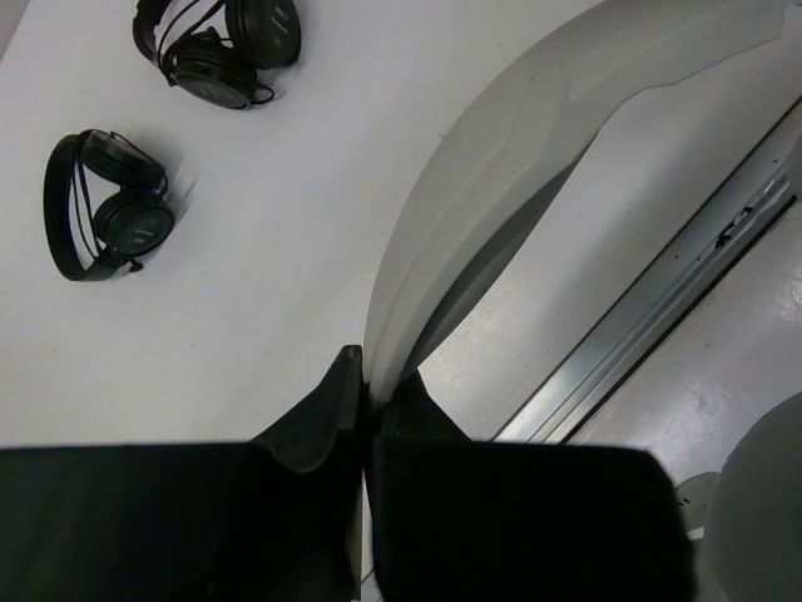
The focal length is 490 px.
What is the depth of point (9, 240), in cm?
57.5
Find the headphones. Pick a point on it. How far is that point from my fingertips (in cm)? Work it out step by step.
Where the fingertips would meet: at (380, 360), depth ≈ 14.9 cm
Headphones: at (216, 72), depth ≈ 41.1 cm
Ahead = object depth − fingertip depth = 41.1 − 14.9 = 26.2 cm
Right of the fingertips ≈ -15.0 cm
Down from the fingertips ≈ -21.3 cm
Straight-line distance = √(ahead² + right² + down²) = √(26.2² + (-15.0)² + (-21.3)²) = 36.9 cm
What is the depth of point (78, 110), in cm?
53.6
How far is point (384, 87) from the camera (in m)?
0.422
